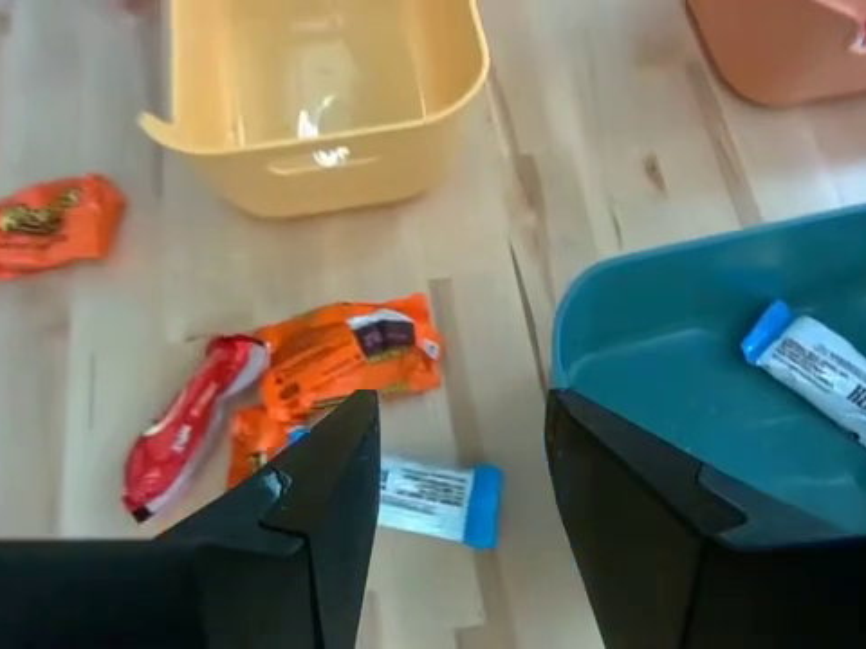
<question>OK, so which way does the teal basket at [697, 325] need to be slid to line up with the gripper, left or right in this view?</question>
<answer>left</answer>
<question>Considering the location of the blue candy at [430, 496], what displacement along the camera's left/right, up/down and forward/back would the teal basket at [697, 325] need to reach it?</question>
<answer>12.5 cm left, 7.0 cm down and 3.0 cm back</answer>
